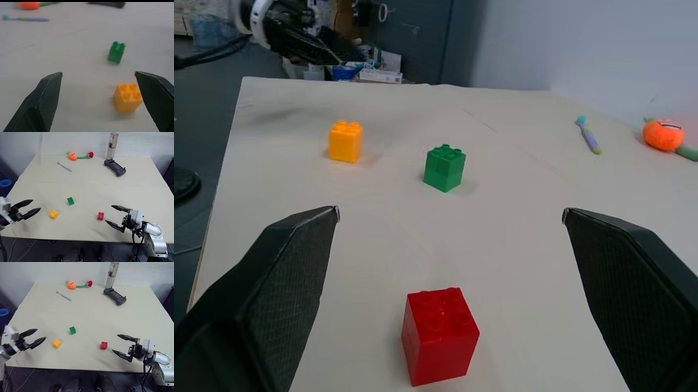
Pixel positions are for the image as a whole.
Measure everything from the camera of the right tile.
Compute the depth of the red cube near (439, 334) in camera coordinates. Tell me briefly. Estimated at 15.5 cm.
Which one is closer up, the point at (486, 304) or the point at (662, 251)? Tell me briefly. The closer one is the point at (662, 251).
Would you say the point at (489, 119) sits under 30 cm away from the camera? No.
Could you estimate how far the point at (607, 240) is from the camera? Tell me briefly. Around 7.8 cm.
